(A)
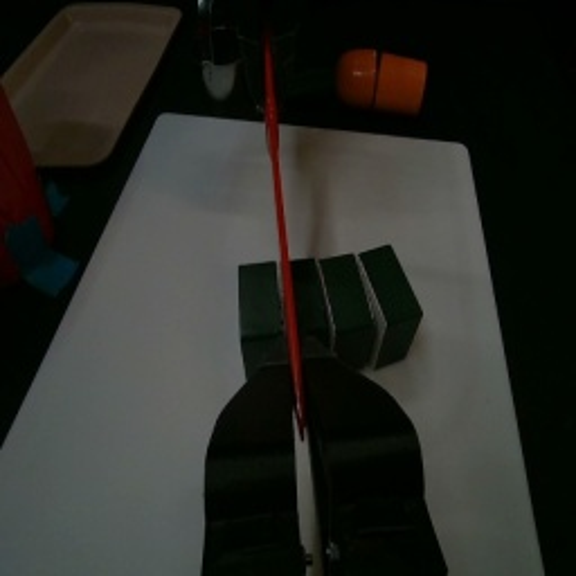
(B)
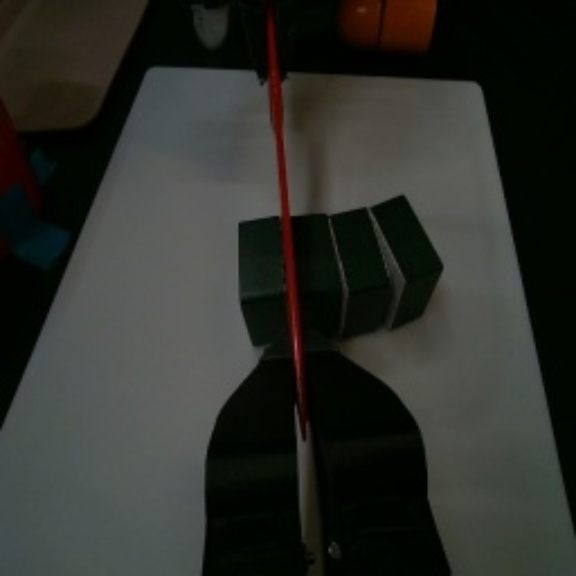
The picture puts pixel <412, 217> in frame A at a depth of 24.6 centimeters.
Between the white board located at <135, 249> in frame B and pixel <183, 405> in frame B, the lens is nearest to pixel <183, 405> in frame B.
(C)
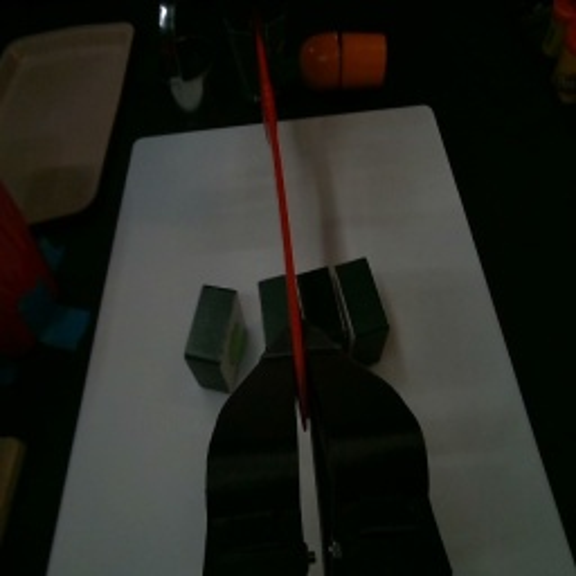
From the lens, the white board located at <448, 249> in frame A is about 23.3 centimeters away.
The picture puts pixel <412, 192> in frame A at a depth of 25.6 centimeters.
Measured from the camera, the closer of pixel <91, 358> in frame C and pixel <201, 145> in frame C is pixel <91, 358> in frame C.
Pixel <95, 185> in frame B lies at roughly 23.4 centimeters from the camera.
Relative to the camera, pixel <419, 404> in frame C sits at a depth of 20.2 centimeters.
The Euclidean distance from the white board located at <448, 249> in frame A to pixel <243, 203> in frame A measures 14.3 centimeters.
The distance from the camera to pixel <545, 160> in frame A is 26.7 centimeters.
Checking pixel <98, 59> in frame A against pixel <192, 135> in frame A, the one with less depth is pixel <192, 135> in frame A.
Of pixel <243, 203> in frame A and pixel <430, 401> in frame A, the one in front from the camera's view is pixel <430, 401> in frame A.
